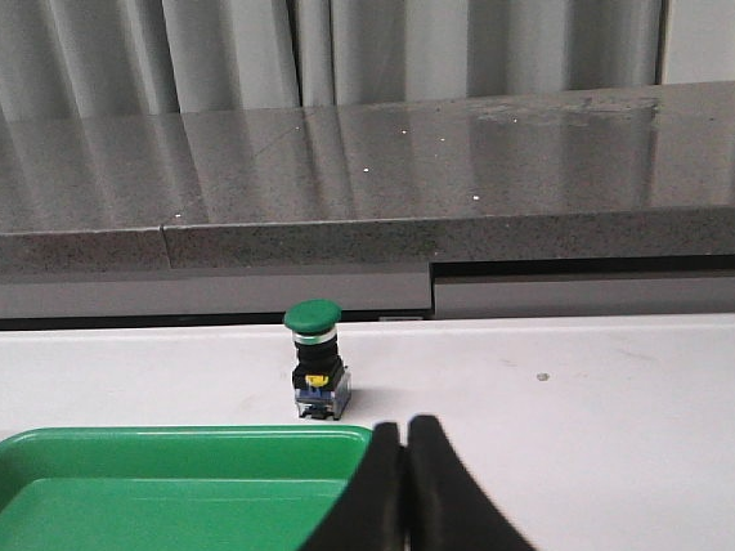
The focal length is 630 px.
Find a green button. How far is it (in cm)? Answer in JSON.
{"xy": [310, 316], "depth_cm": 41.8}
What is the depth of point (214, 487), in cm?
38.7
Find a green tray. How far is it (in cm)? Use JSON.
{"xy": [119, 522], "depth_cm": 36.6}
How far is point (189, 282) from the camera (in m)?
0.57
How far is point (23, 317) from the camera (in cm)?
59.2
